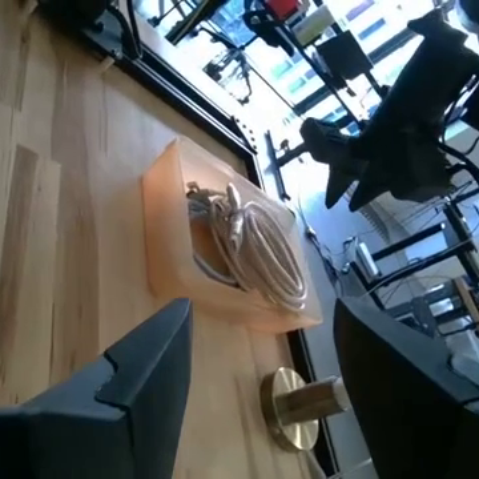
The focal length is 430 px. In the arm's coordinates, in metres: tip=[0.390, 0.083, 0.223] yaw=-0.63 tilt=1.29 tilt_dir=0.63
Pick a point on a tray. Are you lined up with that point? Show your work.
Tray: at (228, 260)
Spot straight below the gripper: left of the image
Gap right in the image ≈ 0.186 m
Gap up in the image ≈ 0.272 m
Image right, in the arm's axes = (cos(yaw), sin(yaw)) = (cos(-0.63), sin(-0.63)) = (0.808, -0.589)
Image up, in the arm's axes = (-sin(yaw), cos(yaw)) = (0.589, 0.808)
Move = gap right × image right + gap up × image up = 0.186 × (0.808, -0.589) + 0.272 × (0.589, 0.808) = (0.310, 0.110) m
Goal = tip + move = (0.390, 0.083) + (0.310, 0.110) = (0.700, 0.193) m
Length of the move = √(0.310² + 0.110²) = 0.329 m
Lined up (within 0.02 m)? 0.329 ≥ 0.02, so no
